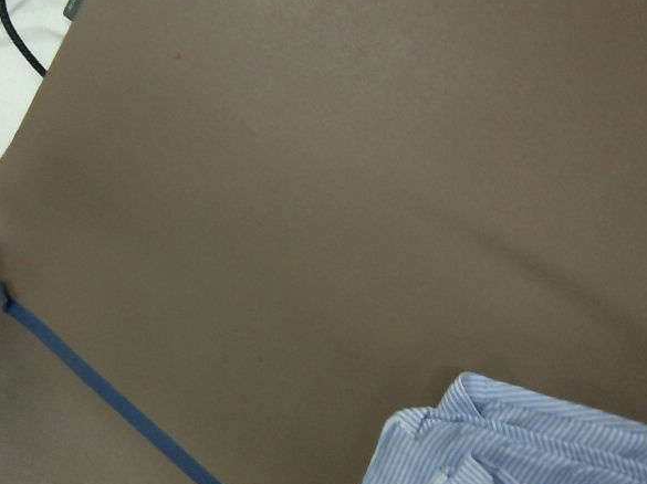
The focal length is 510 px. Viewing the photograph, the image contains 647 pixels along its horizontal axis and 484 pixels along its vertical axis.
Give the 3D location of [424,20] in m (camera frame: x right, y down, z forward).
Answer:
(0.050, -0.110, 0.250)

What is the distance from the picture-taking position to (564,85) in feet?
0.750

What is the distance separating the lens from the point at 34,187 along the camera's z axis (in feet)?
1.063

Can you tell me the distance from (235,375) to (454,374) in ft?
0.379

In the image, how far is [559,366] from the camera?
226mm

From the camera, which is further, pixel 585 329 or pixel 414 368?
pixel 414 368

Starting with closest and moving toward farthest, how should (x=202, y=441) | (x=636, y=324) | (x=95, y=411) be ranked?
(x=636, y=324)
(x=202, y=441)
(x=95, y=411)

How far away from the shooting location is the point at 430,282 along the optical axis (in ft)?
0.806

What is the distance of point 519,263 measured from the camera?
232 millimetres

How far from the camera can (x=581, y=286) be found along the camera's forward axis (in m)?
0.223

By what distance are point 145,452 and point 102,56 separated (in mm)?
234

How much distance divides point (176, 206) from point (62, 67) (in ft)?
0.397

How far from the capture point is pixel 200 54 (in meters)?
0.290

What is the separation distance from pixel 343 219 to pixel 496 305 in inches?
3.34

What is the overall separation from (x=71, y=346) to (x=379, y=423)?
191 mm

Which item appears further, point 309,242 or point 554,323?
point 309,242

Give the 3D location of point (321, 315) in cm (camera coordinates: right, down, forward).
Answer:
(-0.1, 3.8, 26.4)

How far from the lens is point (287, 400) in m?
0.268

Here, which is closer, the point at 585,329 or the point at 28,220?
the point at 585,329

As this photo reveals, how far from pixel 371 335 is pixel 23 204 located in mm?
235

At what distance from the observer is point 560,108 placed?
228mm

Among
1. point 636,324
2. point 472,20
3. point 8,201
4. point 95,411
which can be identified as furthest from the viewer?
point 8,201

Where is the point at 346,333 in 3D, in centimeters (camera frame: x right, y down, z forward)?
(1.2, 4.6, 25.9)
